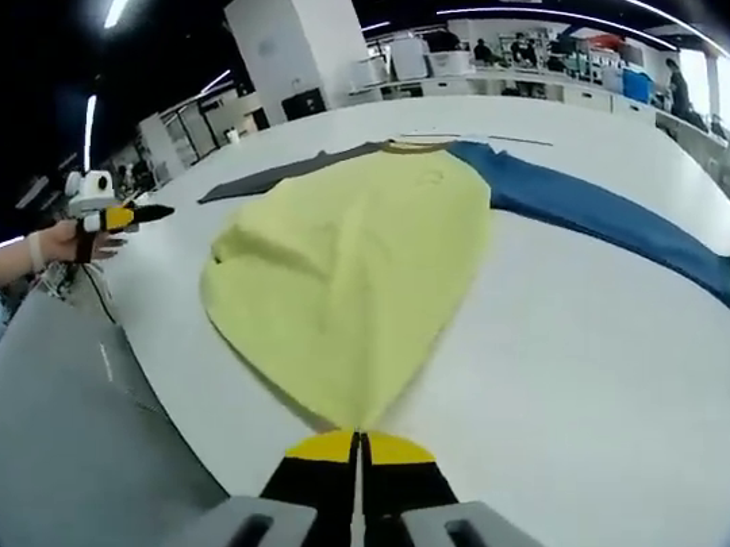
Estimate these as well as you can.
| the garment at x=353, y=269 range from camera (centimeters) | 23 |
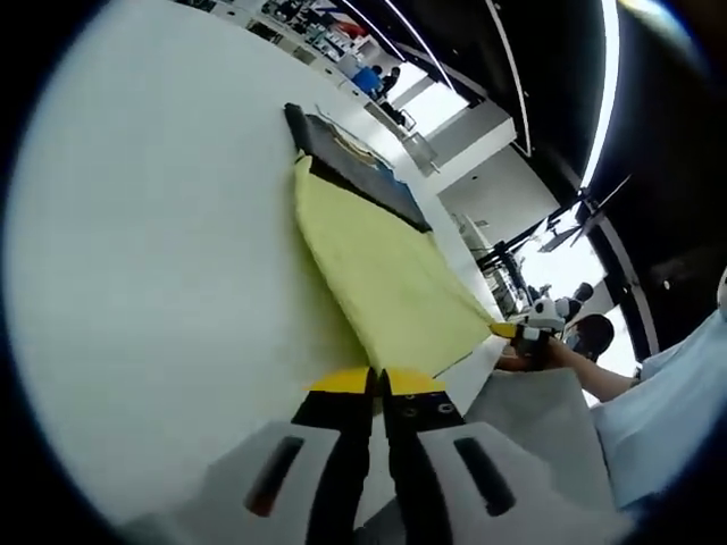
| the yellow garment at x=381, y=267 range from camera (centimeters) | 25 |
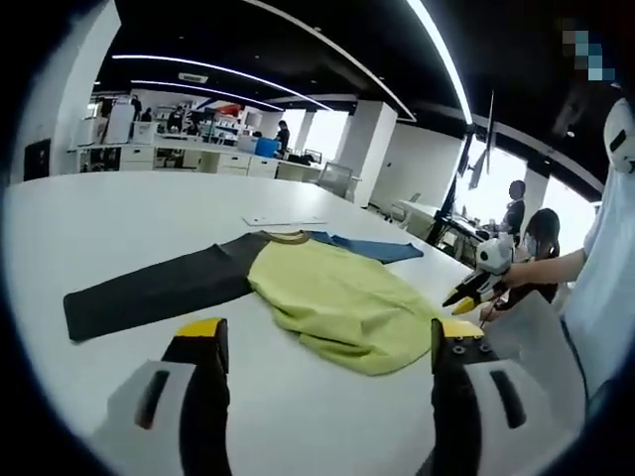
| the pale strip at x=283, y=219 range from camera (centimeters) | 63 |
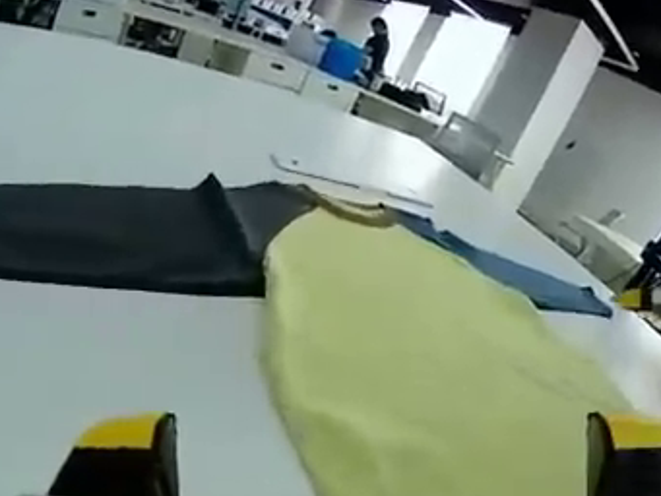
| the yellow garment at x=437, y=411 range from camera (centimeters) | 24 |
